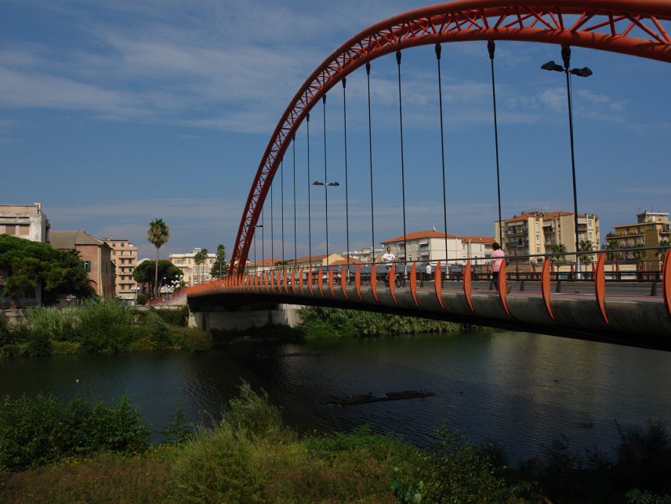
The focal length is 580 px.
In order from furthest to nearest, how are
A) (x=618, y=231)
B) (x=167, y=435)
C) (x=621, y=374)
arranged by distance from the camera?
(x=618, y=231) → (x=621, y=374) → (x=167, y=435)

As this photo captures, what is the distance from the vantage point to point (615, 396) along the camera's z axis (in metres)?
25.3

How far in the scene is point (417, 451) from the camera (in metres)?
16.9

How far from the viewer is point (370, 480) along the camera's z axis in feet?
48.1

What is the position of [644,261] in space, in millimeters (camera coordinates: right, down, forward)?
(5308, 157, 10080)

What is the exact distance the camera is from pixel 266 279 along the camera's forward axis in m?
30.8

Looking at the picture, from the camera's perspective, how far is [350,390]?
29702 millimetres

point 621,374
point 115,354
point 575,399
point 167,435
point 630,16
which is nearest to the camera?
point 630,16

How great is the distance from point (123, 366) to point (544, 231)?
44.3m

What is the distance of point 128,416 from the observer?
19.0 metres

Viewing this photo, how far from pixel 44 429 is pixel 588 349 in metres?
34.7

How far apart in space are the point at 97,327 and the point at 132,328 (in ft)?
9.68

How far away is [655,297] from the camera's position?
9494 millimetres

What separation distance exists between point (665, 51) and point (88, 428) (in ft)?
58.9

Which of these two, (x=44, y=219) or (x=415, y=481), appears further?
(x=44, y=219)

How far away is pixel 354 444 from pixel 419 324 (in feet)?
128

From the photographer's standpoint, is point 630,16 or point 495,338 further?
point 495,338

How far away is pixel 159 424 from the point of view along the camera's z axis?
23.3 meters

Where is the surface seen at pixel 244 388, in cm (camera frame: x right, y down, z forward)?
(-314, 472, 2010)

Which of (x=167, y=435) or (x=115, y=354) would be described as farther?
(x=115, y=354)

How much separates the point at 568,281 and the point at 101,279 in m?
73.6

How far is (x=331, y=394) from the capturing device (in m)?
29.1

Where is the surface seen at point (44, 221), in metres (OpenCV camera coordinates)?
(-35.83, -3.70, 71.13)
